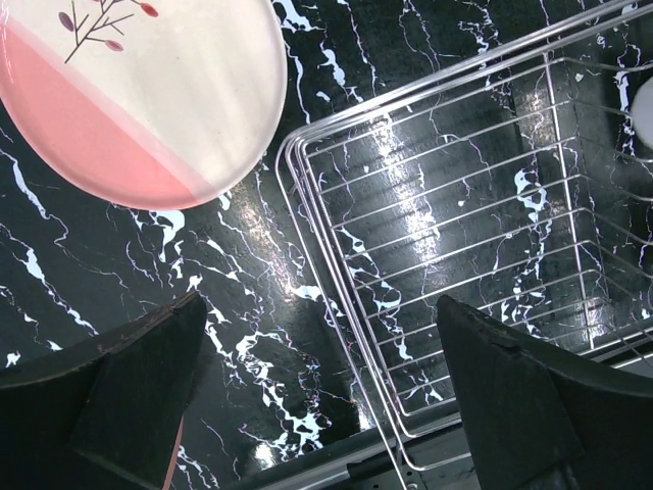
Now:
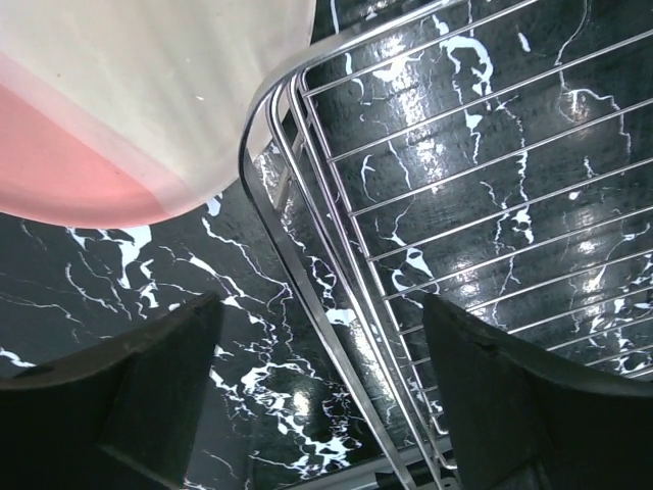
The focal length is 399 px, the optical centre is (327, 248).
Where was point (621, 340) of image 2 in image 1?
[529, 326]
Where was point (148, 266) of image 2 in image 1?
[179, 245]
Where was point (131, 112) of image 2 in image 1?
[184, 141]
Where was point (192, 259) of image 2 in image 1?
[209, 241]
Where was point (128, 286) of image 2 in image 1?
[164, 260]
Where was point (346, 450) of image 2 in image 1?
[319, 429]
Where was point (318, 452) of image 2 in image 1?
[296, 429]
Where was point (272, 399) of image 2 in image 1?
[259, 368]
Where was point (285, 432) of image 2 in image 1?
[268, 404]
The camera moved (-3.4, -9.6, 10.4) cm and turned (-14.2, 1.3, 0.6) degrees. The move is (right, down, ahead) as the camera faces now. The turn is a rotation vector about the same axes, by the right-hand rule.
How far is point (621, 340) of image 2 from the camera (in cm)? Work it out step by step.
In image 1: (529, 326)
Lens distortion: small
Without the rotation = (529, 326) rotated by (14.2, -1.3, -0.6) degrees = (515, 224)
Shift in y = 224 - 340 = -116 px
Pixels from centre = 224 - 248 = -24 px
Depth = (focal length * move down - pixels from centre * move ahead) / shift = (399 * (-9.6) - (-24) * 10.4) / (-116) = (-3830.4 - (-249.6)) / (-116) = -3580.8 / (-116) = 30.9 cm
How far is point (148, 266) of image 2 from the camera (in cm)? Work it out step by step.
In image 1: (179, 245)
Lens distortion: small
Without the rotation = (179, 245) rotated by (14.2, -1.3, -0.6) degrees = (163, 145)
Shift in y = 145 - 266 = -121 px
Pixels from centre = 145 - 248 = -103 px
Depth = (focal length * move down - pixels from centre * move ahead) / shift = (399 * (-9.6) - (-103) * 10.4) / (-121) = (-3830.4 - (-1071.2)) / (-121) = -2759.2 / (-121) = 22.8 cm
